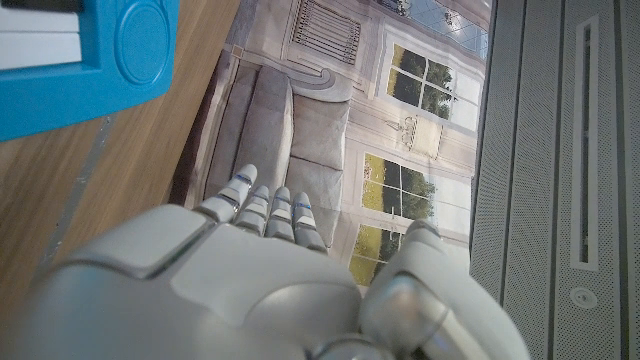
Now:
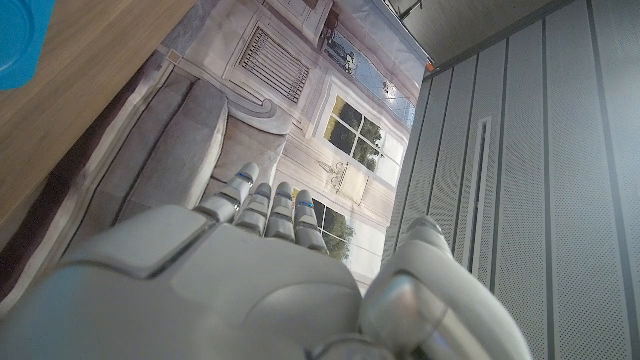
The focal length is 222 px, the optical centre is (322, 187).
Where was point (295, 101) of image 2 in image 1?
[352, 63]
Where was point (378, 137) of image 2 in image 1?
[448, 79]
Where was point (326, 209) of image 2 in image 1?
[401, 168]
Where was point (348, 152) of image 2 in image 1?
[416, 104]
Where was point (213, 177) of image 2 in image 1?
[292, 156]
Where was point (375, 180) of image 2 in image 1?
[451, 128]
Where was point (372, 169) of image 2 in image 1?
[446, 116]
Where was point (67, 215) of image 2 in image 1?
[191, 208]
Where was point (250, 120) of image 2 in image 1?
[313, 94]
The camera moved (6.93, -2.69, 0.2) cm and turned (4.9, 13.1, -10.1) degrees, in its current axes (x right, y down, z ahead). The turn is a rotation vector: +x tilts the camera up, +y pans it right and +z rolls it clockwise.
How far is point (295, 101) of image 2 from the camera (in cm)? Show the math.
Same point in image 1: (352, 63)
Lens distortion: small, but non-square pixels can throw off triangulation
Depth: about 68.0 cm
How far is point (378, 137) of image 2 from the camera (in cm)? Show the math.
Same point in image 1: (448, 79)
Lens distortion: small, but non-square pixels can throw off triangulation
Depth: about 83.6 cm
